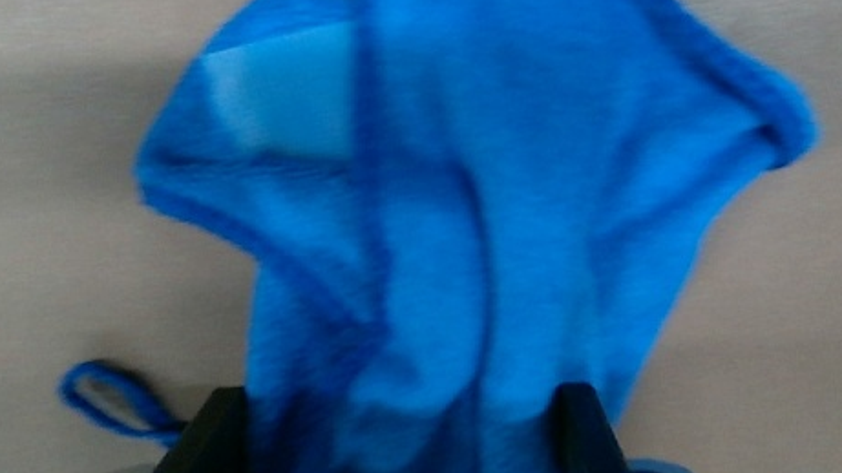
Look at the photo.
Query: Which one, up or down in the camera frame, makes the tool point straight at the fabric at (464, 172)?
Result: up
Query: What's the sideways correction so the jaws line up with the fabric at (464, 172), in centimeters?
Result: 1.3 centimeters to the right
